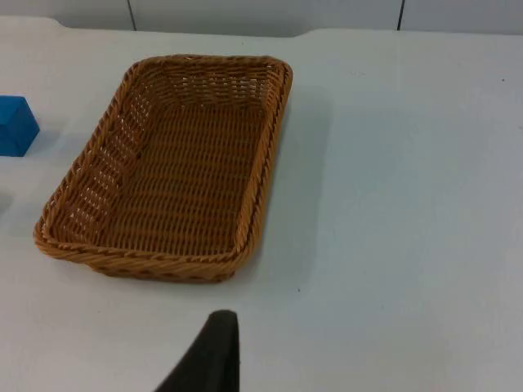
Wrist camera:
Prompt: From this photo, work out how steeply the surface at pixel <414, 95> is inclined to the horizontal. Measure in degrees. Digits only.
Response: 0

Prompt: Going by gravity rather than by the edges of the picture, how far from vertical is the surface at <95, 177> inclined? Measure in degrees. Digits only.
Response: 20

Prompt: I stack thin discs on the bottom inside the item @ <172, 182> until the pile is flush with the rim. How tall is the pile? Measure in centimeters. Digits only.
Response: 5.2

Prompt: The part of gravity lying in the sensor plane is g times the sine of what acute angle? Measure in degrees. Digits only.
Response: 42

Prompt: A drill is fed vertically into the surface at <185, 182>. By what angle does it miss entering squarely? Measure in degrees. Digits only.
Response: 1

